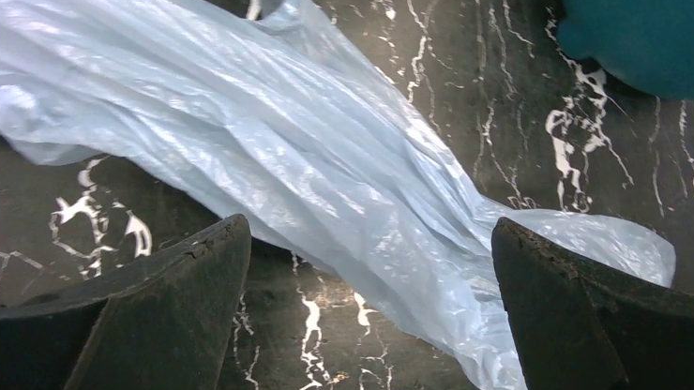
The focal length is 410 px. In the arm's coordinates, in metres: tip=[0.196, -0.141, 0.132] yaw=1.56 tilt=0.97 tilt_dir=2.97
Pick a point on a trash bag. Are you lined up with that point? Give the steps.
Trash bag: at (359, 160)
Going straight down, the gripper lands at: (346, 222)
Offset right in the picture ≈ 0.008 m
Offset up in the picture ≈ 0.031 m
Picture right, in the arm's axes = (cos(yaw), sin(yaw)) = (cos(1.56), sin(1.56)) = (0.011, 1.000)
Picture up, in the arm's axes = (-sin(yaw), cos(yaw)) = (-1.000, 0.011)
Move = offset right * picture right + offset up * picture up = 0.008 * (0.011, 1.000) + 0.031 * (-1.000, 0.011) = (-0.031, 0.008) m
New position = tip + move = (0.196, -0.141) + (-0.031, 0.008) = (0.165, -0.133) m
Distance to move = sqrt((-0.031)^2 + 0.008^2) = 0.032 m
Lined up (within 0.02 m)? 0.032 >= 0.02, so no
